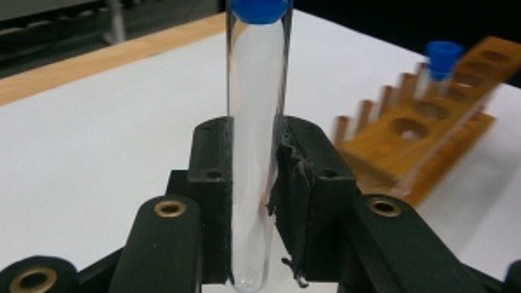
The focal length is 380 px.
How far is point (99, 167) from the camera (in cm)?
31.2
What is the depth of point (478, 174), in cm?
31.7
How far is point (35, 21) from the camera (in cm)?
205.0
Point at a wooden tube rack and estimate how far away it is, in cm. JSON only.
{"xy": [419, 129], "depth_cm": 22.6}
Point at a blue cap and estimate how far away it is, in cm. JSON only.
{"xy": [441, 51], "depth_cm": 21.4}
